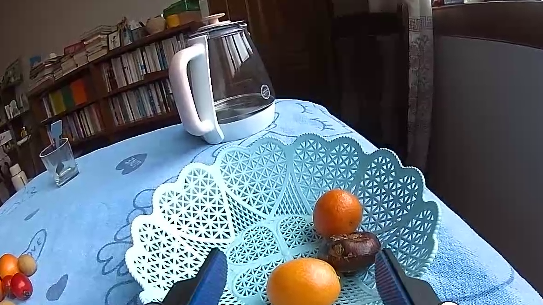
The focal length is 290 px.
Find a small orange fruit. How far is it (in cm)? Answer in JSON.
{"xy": [302, 287], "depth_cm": 15.4}
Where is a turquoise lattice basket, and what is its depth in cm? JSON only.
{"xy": [248, 205], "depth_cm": 26.6}
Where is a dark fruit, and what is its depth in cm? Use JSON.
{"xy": [349, 253], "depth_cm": 17.4}
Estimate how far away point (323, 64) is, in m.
1.78
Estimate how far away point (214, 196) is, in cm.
25.8
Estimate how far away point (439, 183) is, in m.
1.04
